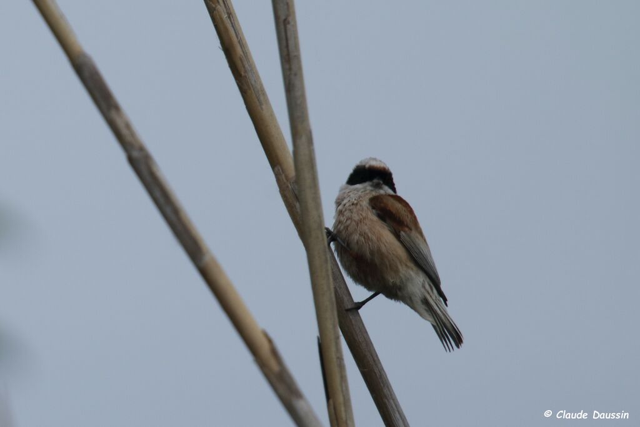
What depth does the camera see pixel column 354, row 187 at? Answer in centimetres. Just the number. Answer: 58.6
What depth does the camera see the bird at? Answer in centimetres. Just the number. Answer: 56.2
What depth does the camera see pixel column 332, row 362 at? Answer in centimetres. Just the number. Answer: 33.1
What depth does the camera see pixel column 358, row 236 at? Answer in centimetres. Just the number. Answer: 56.2
What depth does the camera see pixel column 401, row 252 at? Answer in centimetres. Just the number. Answer: 57.0
Estimate the true distance between pixel column 332, row 362 and the bird near column 389, row 247. Answer in centimetres. Just the number. Answer: 23.4
